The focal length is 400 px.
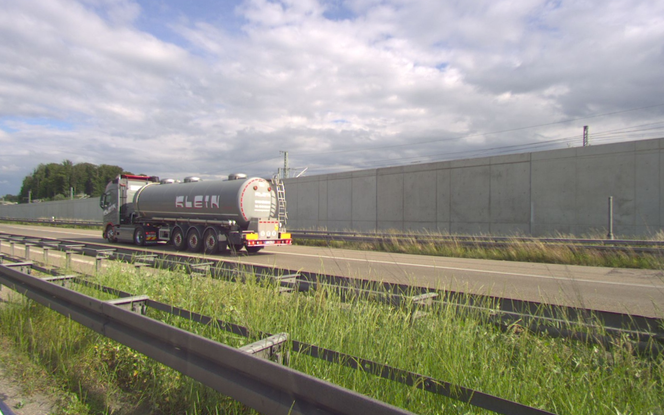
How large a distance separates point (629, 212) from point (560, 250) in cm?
665

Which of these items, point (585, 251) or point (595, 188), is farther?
point (595, 188)

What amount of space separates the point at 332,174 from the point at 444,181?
9.21 meters

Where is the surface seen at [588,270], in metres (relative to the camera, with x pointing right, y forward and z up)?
(8.21, 13.25, -1.98)

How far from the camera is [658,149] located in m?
19.2

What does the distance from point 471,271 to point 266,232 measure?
23.8 feet

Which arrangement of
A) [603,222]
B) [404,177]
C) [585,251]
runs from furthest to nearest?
[404,177], [603,222], [585,251]

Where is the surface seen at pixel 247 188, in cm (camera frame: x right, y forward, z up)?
(-333, 1564, 74)

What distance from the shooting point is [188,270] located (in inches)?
249

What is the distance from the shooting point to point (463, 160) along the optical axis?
982 inches

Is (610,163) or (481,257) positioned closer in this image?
(481,257)

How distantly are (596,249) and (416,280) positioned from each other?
937cm

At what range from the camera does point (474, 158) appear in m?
24.5

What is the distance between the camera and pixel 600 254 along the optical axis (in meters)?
15.4

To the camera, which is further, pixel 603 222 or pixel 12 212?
pixel 12 212

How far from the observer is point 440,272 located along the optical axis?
39.8ft

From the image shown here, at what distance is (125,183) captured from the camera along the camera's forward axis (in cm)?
2208

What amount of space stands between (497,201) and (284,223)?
47.3 feet

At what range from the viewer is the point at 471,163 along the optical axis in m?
24.6

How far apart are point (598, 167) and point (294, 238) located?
1622cm

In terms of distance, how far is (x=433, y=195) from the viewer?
26.1 m

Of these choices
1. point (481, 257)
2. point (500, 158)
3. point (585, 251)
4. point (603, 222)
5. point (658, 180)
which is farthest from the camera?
point (500, 158)

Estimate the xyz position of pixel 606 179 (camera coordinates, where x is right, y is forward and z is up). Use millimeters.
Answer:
(13496, 20417, 1322)
